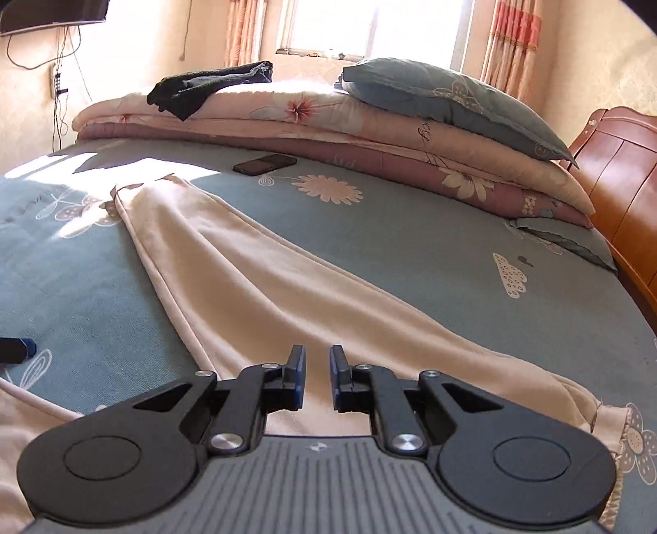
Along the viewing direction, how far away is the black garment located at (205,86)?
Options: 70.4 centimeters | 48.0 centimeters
70.4 centimeters

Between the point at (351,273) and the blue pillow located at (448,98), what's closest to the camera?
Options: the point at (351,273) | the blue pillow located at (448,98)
the point at (351,273)

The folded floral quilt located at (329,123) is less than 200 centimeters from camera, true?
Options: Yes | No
Yes

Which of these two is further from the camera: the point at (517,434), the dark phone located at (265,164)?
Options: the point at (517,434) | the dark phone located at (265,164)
the dark phone located at (265,164)

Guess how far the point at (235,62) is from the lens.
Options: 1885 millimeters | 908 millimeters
1885 millimeters

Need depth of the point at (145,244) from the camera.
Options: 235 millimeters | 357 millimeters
357 millimeters

